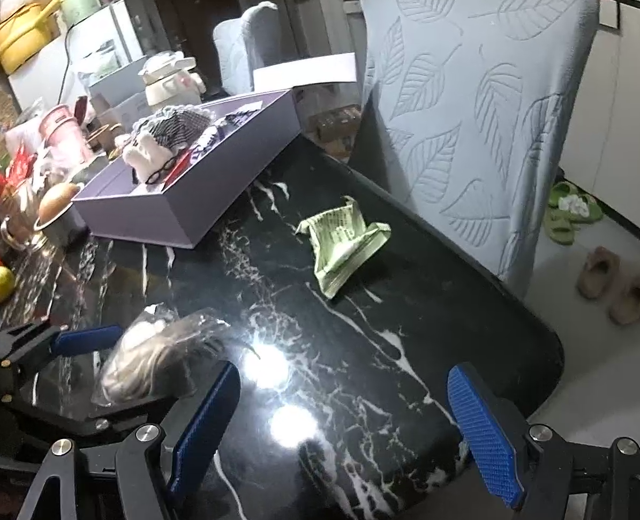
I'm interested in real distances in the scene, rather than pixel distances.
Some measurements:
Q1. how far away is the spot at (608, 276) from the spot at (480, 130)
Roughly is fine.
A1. 37 in

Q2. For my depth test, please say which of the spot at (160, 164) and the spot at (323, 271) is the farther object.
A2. the spot at (160, 164)

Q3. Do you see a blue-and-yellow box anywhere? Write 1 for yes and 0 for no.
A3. 0

